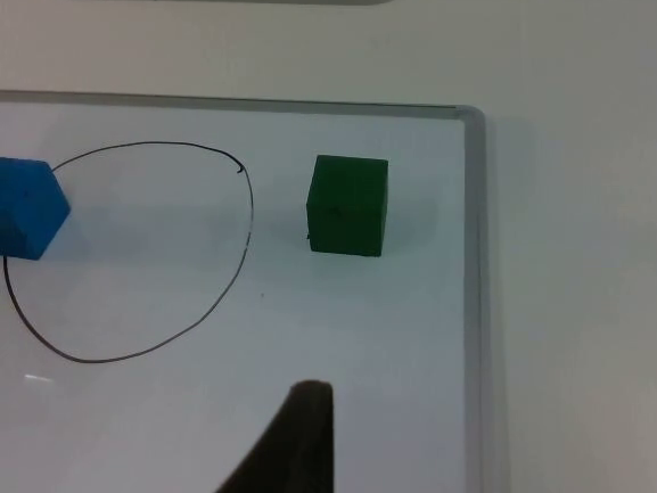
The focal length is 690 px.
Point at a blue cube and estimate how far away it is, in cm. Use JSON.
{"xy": [34, 205], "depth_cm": 46.8}
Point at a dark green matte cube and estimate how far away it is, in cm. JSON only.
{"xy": [347, 192], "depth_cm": 45.4}
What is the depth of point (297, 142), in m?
0.57
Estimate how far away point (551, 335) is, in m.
0.44
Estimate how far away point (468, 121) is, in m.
0.58
